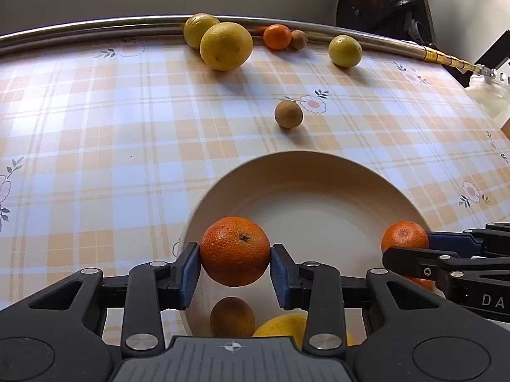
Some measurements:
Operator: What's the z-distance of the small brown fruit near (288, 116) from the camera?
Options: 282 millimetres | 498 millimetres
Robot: 282 millimetres
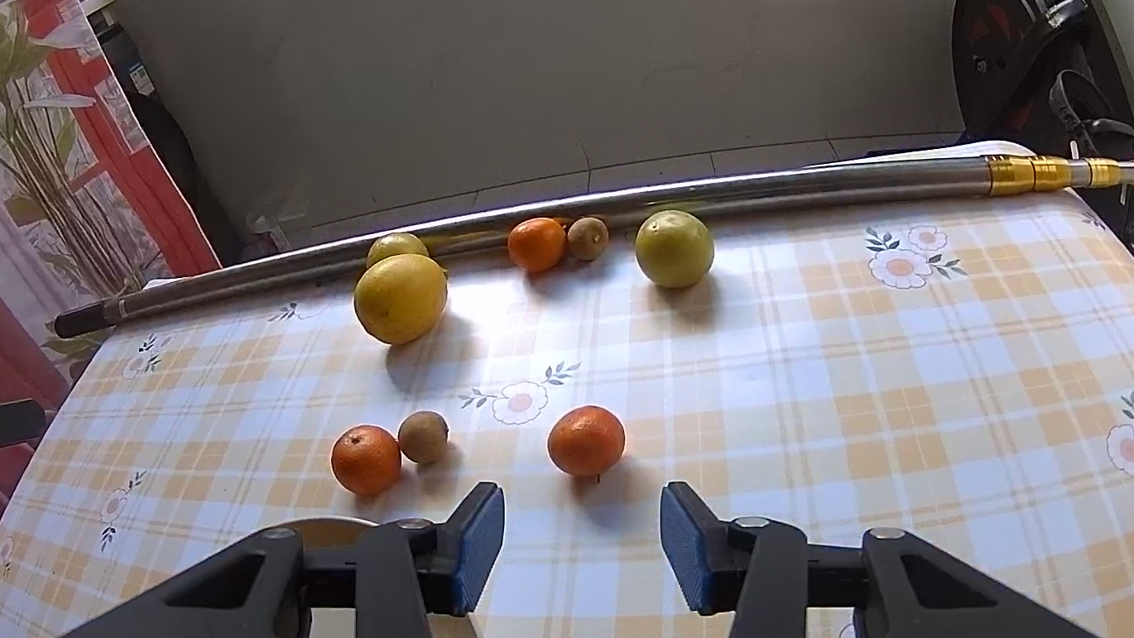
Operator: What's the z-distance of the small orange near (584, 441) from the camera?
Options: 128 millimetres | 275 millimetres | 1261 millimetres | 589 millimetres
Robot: 275 millimetres
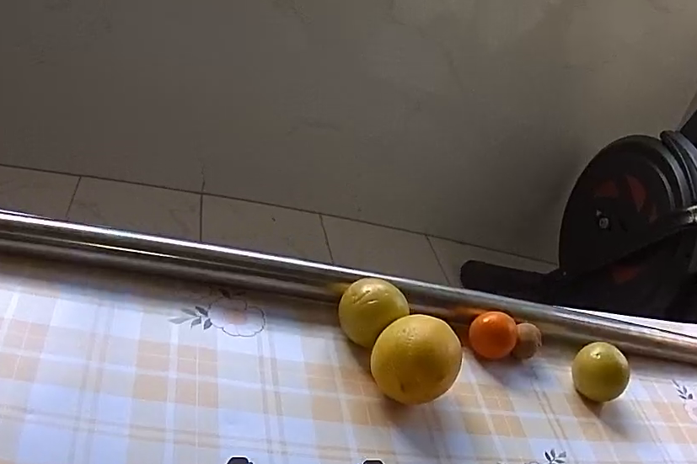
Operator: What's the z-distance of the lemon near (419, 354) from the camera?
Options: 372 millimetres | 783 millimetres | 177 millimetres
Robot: 372 millimetres
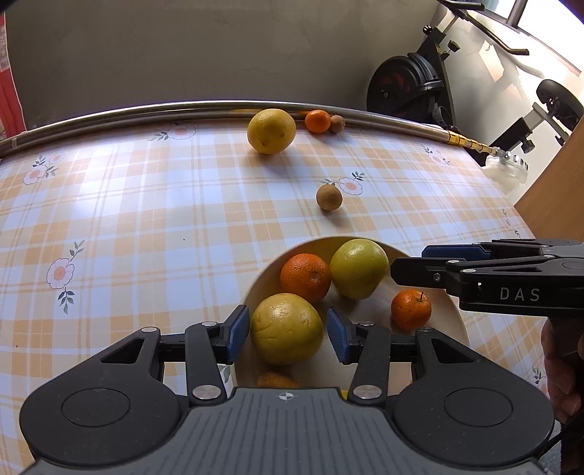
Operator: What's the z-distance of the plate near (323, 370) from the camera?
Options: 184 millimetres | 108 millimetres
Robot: 184 millimetres
